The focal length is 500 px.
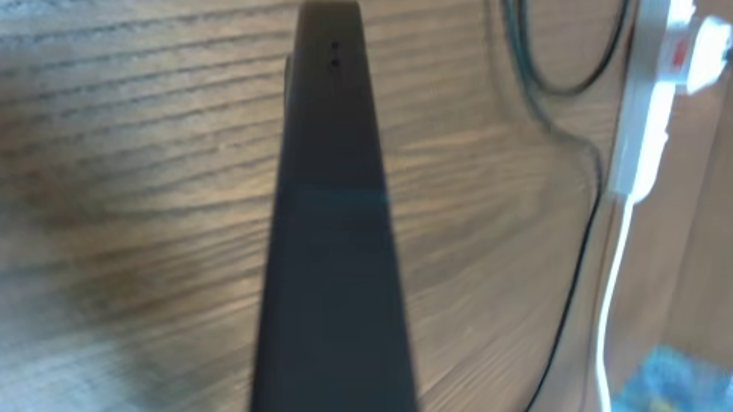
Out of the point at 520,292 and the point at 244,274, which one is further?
the point at 520,292

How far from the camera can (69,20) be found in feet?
0.44

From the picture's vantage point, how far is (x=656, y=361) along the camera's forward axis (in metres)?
0.90

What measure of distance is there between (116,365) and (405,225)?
0.508ft

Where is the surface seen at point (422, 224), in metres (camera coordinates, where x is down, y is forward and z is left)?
(0.010, 0.277, -0.030)

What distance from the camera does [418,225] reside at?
0.27 meters

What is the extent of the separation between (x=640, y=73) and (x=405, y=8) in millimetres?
297

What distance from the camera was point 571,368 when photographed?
1.746 feet

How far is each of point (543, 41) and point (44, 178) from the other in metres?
0.29

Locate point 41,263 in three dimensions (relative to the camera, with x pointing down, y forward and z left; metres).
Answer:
(0.017, 0.140, 0.097)

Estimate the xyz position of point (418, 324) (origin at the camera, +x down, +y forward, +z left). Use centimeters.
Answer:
(7.2, 29.9, -3.1)

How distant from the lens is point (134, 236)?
160mm

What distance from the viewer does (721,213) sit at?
0.78 metres

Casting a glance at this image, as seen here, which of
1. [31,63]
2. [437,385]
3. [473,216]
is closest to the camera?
[31,63]

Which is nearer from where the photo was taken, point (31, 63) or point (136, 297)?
point (31, 63)

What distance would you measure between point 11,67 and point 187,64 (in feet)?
0.17

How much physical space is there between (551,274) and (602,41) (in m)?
0.19

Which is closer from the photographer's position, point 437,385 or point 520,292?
point 437,385

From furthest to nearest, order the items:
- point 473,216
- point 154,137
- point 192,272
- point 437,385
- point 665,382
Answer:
point 665,382 → point 437,385 → point 473,216 → point 192,272 → point 154,137

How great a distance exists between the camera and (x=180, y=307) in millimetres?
178

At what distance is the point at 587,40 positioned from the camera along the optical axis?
1.213 feet

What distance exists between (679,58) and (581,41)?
0.315 feet

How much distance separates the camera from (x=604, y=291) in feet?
1.78
